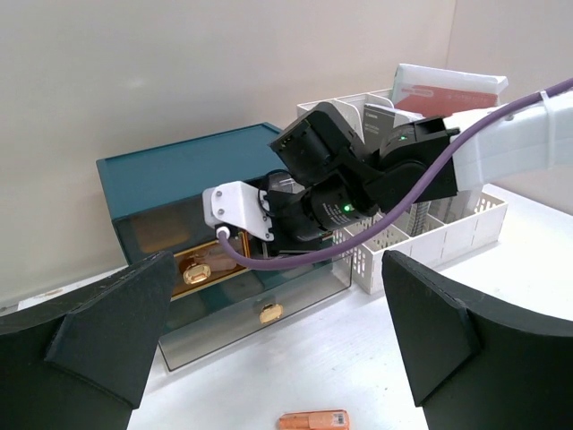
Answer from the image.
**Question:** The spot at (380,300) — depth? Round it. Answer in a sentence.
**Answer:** The spot at (380,300) sits 59 centimetres from the camera.

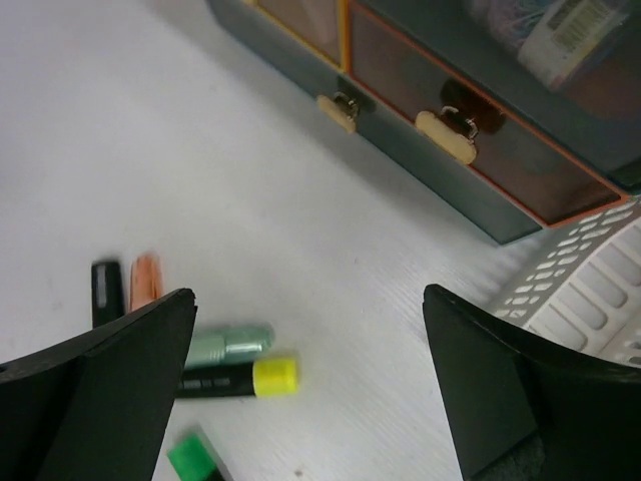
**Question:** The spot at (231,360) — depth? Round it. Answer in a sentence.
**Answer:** The spot at (231,360) sits 32 centimetres from the camera.

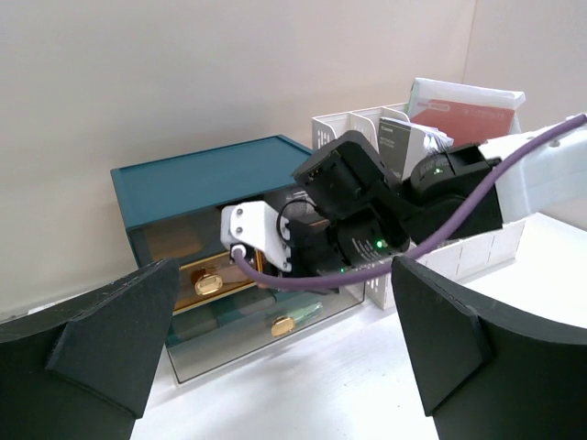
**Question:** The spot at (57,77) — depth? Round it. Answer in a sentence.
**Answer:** The spot at (57,77) sits 55 centimetres from the camera.

